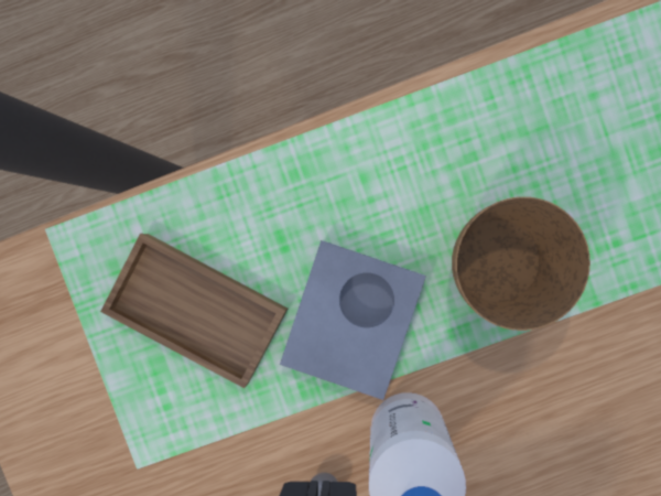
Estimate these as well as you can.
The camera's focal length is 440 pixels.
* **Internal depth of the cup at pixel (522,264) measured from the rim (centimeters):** 6
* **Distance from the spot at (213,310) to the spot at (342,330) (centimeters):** 11
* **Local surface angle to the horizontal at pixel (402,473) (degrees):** 55
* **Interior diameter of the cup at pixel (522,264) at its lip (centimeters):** 9
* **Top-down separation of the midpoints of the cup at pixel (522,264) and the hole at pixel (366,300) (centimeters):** 11
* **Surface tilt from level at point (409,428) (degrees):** 90
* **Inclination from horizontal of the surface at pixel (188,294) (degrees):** 0
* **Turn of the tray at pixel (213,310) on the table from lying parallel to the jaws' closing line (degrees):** 27
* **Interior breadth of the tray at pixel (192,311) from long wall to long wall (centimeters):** 6
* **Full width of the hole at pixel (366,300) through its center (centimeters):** 4
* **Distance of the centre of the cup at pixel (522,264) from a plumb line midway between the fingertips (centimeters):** 12
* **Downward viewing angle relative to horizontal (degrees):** 84
